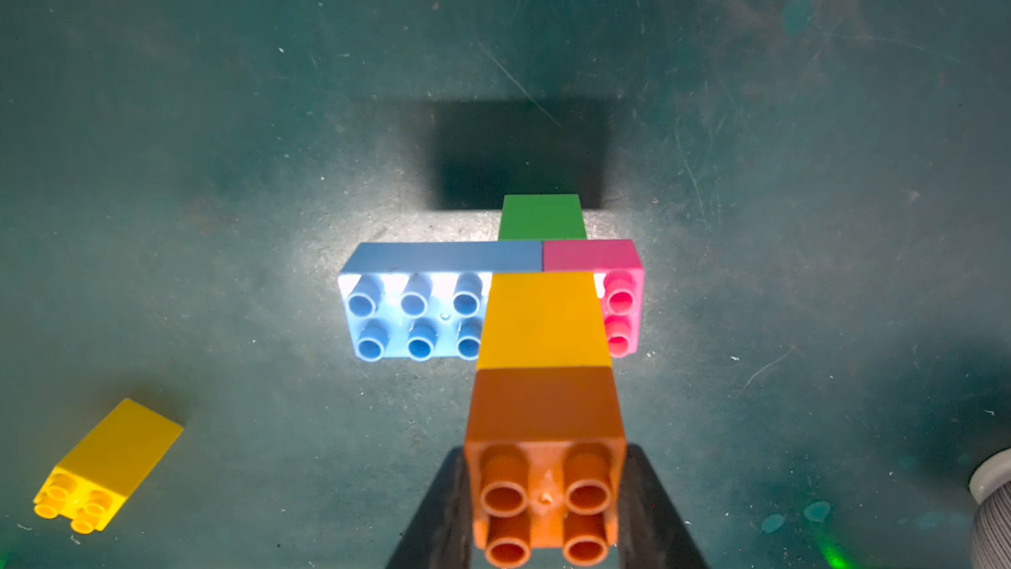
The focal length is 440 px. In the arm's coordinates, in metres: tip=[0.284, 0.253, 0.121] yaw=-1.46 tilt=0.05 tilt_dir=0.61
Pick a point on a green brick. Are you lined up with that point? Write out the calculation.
Green brick: pixel (542, 217)
Where the gripper would land: (533, 476)
Offset right in the image ≈ 0.001 m
Offset up in the image ≈ 0.020 m
Image right, in the arm's axes = (cos(yaw), sin(yaw)) = (cos(-1.46), sin(-1.46)) = (0.111, -0.994)
Image up, in the arm's axes = (-sin(yaw), cos(yaw)) = (0.994, 0.111)
Move = offset right × image right + offset up × image up = 0.001 × (0.111, -0.994) + 0.020 × (0.994, 0.111) = (0.020, 0.001) m
Goal = tip + move = (0.284, 0.253) + (0.020, 0.001) = (0.304, 0.254) m
Distance to move = √(0.020² + 0.001²) = 0.02002 m
Lined up (within 0.02 m)? 0.02002 ≥ 0.02, so no
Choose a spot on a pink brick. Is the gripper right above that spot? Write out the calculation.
Pink brick: pixel (619, 281)
Where the gripper would land: (533, 476)
Offset right in the image ≈ 0.025 m
Offset up in the image ≈ 0.015 m
Image right, in the arm's axes = (cos(yaw), sin(yaw)) = (cos(-1.46), sin(-1.46)) = (0.111, -0.994)
Image up, in the arm's axes = (-sin(yaw), cos(yaw)) = (0.994, 0.111)
Move = offset right × image right + offset up × image up = 0.025 × (0.111, -0.994) + 0.015 × (0.994, 0.111) = (0.018, -0.023) m
Goal = tip + move = (0.284, 0.253) + (0.018, -0.023) = (0.302, 0.230) m
Distance to move = √(0.018² + (-0.023)²) = 0.029 m
Lined up (within 0.02 m)? 0.029 ≥ 0.02, so no
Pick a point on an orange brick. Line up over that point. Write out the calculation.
Orange brick: pixel (544, 450)
Where the gripper would land: (533, 476)
Offset right in the image ≈ 0.003 m
Offset up in the image ≈ 0.015 m
Image right, in the arm's axes = (cos(yaw), sin(yaw)) = (cos(-1.46), sin(-1.46)) = (0.111, -0.994)
Image up, in the arm's axes = (-sin(yaw), cos(yaw)) = (0.994, 0.111)
Move = offset right × image right + offset up × image up = 0.003 × (0.111, -0.994) + 0.015 × (0.994, 0.111) = (0.015, -0.001) m
Goal = tip + move = (0.284, 0.253) + (0.015, -0.001) = (0.299, 0.252) m
Distance to move = √(0.015² + (-0.001)²) = 0.015 m
Lined up already (within 0.02 m)? 0.015 < 0.02, so yes
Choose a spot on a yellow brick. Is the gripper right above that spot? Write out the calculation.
Yellow brick: pixel (544, 317)
Where the gripper would land: (533, 476)
Offset right in the image ≈ 0.002 m
Offset up in the image ≈ 0.018 m
Image right, in the arm's axes = (cos(yaw), sin(yaw)) = (cos(-1.46), sin(-1.46)) = (0.111, -0.994)
Image up, in the arm's axes = (-sin(yaw), cos(yaw)) = (0.994, 0.111)
Move = offset right × image right + offset up × image up = 0.002 × (0.111, -0.994) + 0.018 × (0.994, 0.111) = (0.018, 0.000) m
Goal = tip + move = (0.284, 0.253) + (0.018, 0.000) = (0.302, 0.253) m
Distance to move = √(0.018² + 0.000²) = 0.018 m
Lined up (within 0.02 m)? 0.018 < 0.02, so yes
